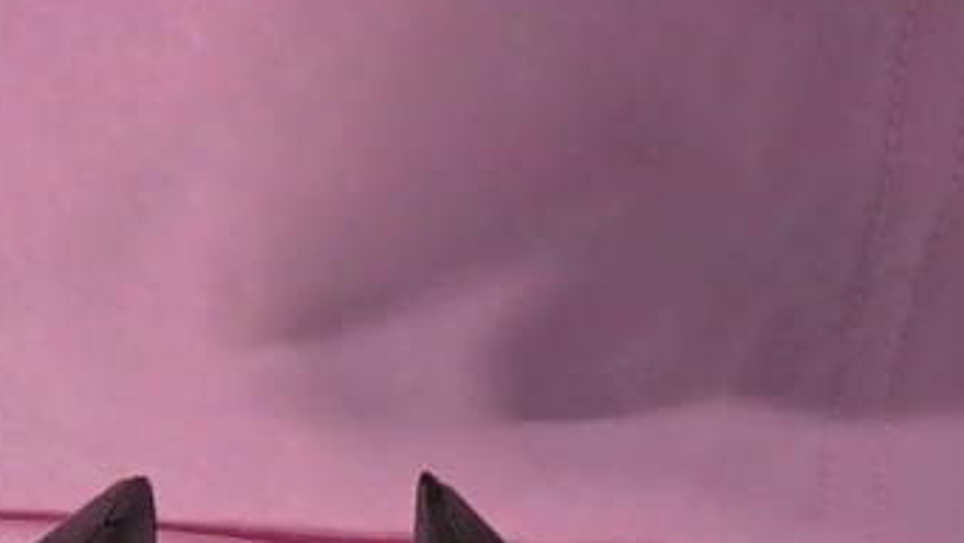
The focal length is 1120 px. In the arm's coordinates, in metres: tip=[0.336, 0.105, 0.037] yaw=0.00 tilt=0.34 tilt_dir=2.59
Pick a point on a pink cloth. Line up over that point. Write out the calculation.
Pink cloth: pixel (589, 106)
Where the gripper would land: (331, 391)
Error right in the image ≈ 0.030 m
Error up in the image ≈ 0.051 m
Image right, in the arm's axes = (cos(yaw), sin(yaw)) = (cos(0.00), sin(0.00)) = (1.000, 0.000)
Image up, in the arm's axes = (-sin(yaw), cos(yaw)) = (0.000, 1.000)
Move = error right × image right + error up × image up = 0.030 × (1.000, 0.000) + 0.051 × (0.000, 1.000) = (0.030, 0.051) m
Target = tip + move = (0.336, 0.105) + (0.030, 0.051) = (0.366, 0.156) m
Length of the move = √(0.030² + 0.051²) = 0.059 m
Lined up before the move (within 0.02 m)? 0.059 ≥ 0.02, so no
